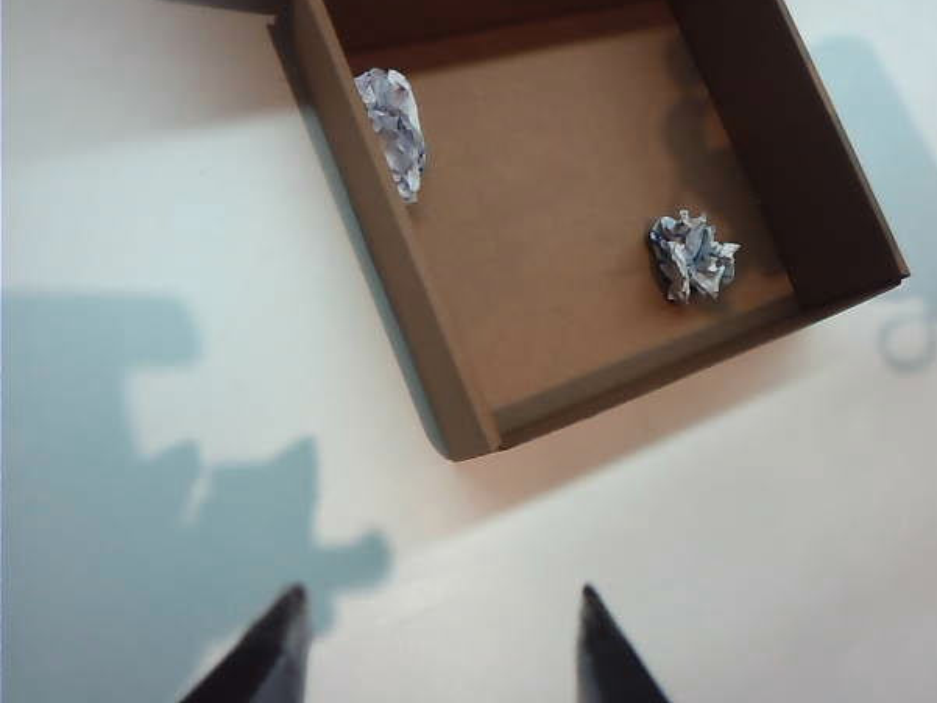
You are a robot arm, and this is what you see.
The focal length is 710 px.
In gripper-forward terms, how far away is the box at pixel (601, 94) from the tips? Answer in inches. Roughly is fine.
12 in in the pointing direction.
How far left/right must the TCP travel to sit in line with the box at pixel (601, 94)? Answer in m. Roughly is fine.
About 0.05 m to the right.
